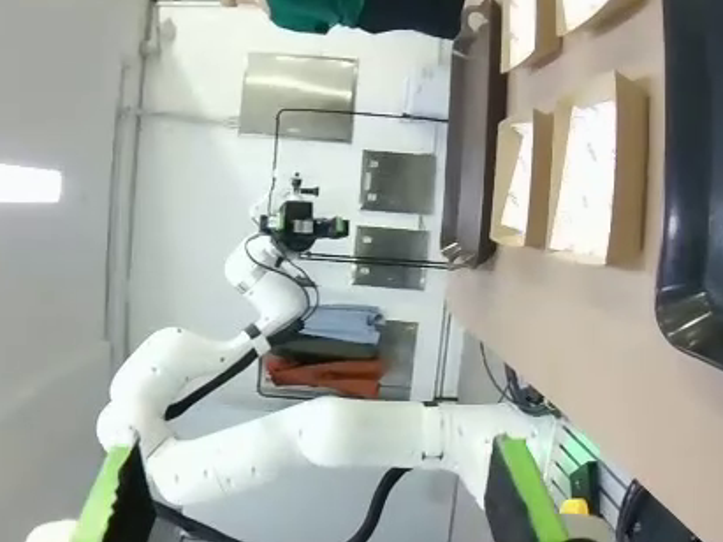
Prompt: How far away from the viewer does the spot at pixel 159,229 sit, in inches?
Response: 172.1

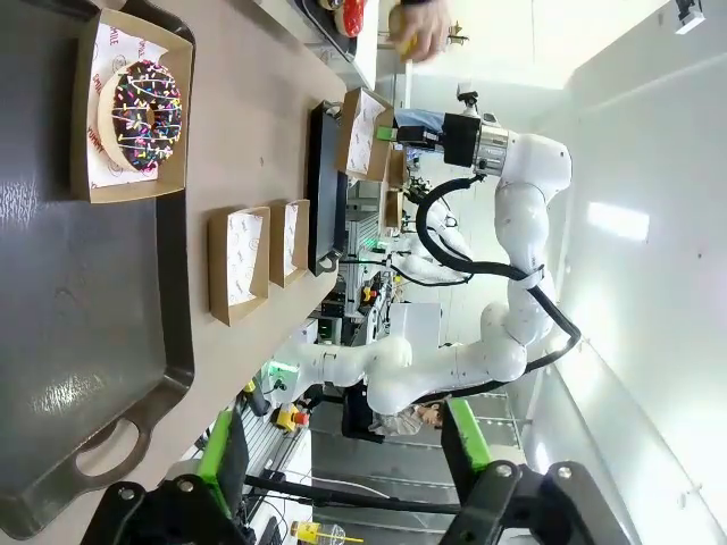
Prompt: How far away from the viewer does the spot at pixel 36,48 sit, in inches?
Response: 7.5

